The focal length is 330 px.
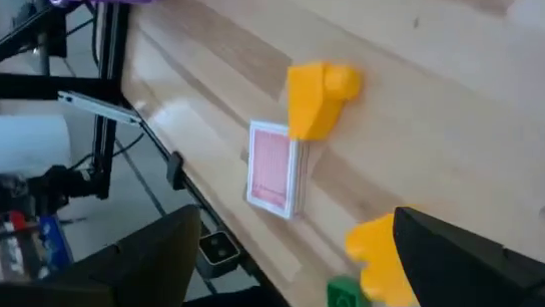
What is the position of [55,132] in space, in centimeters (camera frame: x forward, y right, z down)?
(381.6, -258.0, -24.3)

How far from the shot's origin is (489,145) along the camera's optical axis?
0.211 m

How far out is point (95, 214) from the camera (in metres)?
3.780

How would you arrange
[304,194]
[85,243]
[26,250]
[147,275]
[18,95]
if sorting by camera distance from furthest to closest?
1. [85,243]
2. [26,250]
3. [18,95]
4. [304,194]
5. [147,275]

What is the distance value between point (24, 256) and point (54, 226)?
425 mm

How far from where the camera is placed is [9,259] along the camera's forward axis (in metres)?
3.040

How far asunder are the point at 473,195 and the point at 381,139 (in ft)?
0.250

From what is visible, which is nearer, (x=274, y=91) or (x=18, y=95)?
(x=274, y=91)

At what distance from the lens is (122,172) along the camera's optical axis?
10.084ft

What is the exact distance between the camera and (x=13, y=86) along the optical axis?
0.532 metres

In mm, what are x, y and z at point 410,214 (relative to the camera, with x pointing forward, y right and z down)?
(97, 41, 18)

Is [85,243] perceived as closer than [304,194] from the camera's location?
No

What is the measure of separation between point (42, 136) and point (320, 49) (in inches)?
170.53

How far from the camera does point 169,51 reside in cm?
49.6

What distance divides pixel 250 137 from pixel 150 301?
286 millimetres

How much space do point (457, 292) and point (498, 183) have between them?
0.553ft

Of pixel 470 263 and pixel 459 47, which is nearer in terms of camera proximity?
pixel 470 263

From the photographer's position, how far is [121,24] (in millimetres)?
594

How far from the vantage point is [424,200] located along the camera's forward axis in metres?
0.243

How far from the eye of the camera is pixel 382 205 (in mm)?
268

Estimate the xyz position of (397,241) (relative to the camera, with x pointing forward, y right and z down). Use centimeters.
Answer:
(10.4, 4.0, 2.8)

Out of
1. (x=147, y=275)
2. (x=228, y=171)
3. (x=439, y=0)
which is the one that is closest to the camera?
(x=147, y=275)

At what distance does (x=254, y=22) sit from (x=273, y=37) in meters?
0.035
